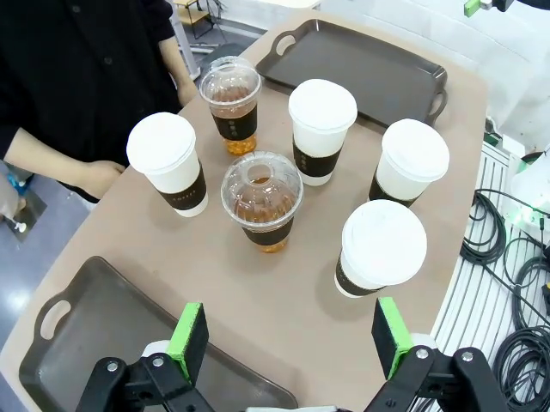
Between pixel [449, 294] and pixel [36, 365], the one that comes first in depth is pixel [36, 365].
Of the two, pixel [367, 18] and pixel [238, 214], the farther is pixel [367, 18].
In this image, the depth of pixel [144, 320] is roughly 418 mm.
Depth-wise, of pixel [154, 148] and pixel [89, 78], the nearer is pixel [154, 148].
